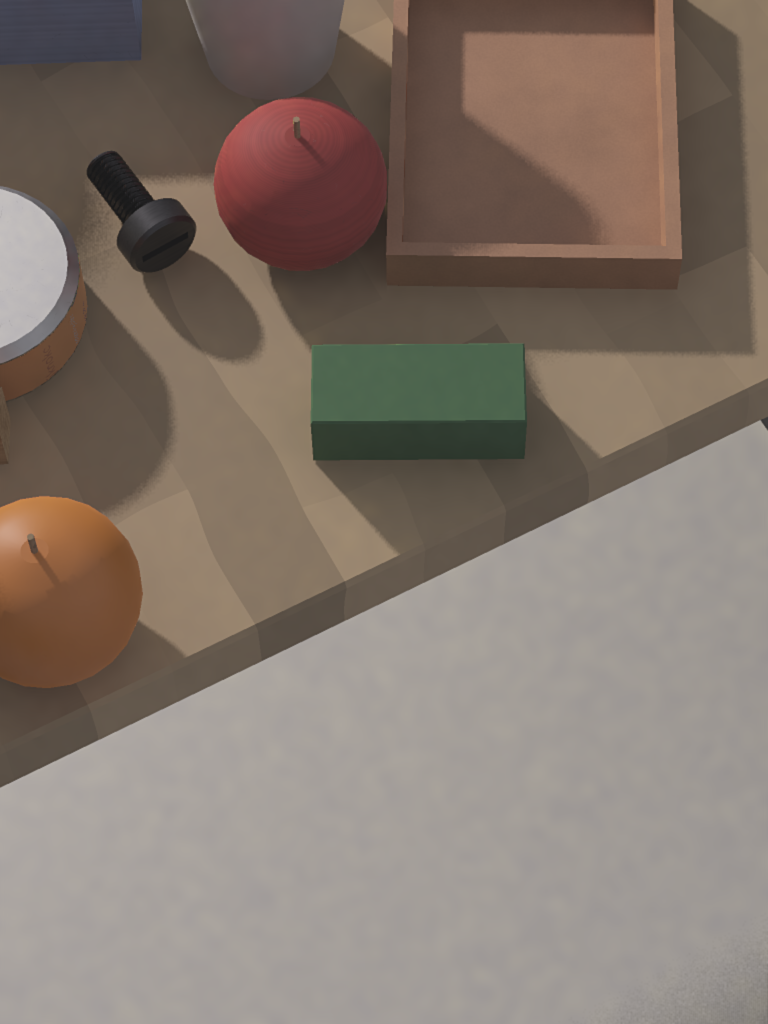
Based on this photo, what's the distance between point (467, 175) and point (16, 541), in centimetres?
26.0cm.
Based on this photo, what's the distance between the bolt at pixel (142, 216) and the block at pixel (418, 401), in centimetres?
13.5cm.
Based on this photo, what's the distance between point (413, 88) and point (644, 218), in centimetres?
11.2cm.
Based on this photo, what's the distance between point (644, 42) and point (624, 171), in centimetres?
6.6cm.
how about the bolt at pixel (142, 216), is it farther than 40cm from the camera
Yes.
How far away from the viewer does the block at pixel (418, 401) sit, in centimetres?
95.6cm.
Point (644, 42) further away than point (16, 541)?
Yes.
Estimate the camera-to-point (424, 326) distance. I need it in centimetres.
100.5cm.
